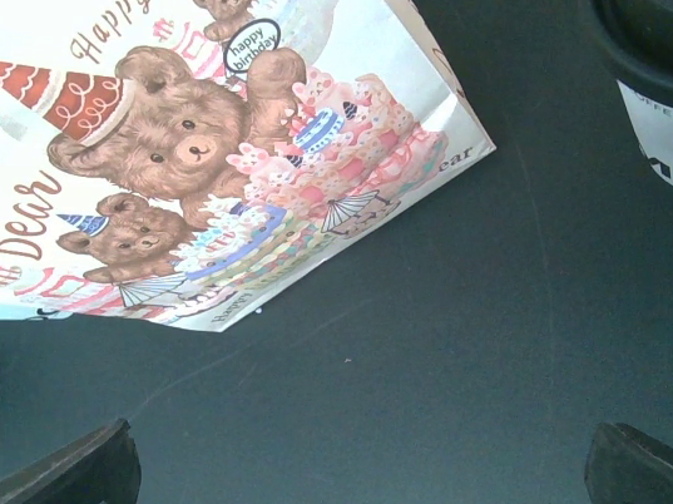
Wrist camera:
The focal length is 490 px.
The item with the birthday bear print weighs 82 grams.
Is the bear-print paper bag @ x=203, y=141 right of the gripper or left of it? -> I'm going with left.
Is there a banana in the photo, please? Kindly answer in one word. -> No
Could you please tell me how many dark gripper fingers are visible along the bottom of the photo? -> There are two dark gripper fingers visible along the bottom.
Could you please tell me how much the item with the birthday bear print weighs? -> The item with the birthday bear print weighs 82 grams.
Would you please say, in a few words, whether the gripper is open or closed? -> Open, with fingers apart
